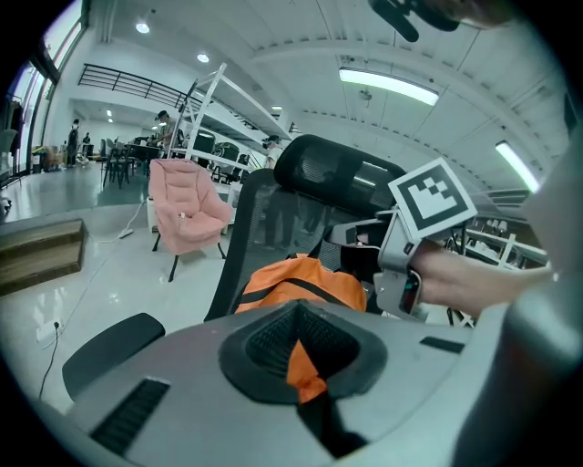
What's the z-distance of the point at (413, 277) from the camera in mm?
109 millimeters

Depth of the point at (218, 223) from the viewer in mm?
1152 millimeters

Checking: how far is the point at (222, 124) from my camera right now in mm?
1224 millimeters

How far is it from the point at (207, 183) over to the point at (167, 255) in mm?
852 millimeters

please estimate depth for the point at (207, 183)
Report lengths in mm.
1286 millimeters

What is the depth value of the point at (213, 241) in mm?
1164 millimeters

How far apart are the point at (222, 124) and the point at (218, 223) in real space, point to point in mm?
1156 millimeters

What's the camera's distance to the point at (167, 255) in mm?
1079 millimeters

